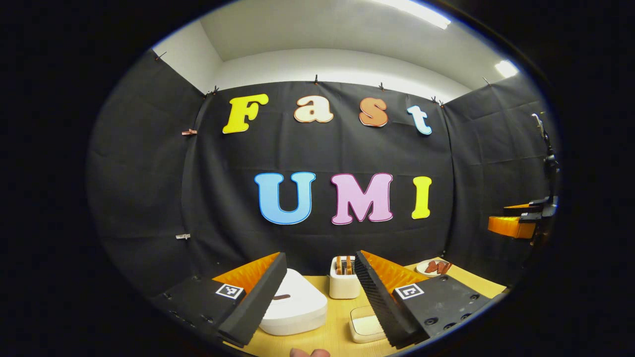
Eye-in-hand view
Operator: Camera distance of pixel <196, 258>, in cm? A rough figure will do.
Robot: 66
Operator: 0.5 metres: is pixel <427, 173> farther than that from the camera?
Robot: yep
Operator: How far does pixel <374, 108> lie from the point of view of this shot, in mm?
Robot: 883
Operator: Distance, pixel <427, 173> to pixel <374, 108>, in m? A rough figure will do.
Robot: 0.58
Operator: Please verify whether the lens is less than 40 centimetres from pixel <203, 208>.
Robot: nope
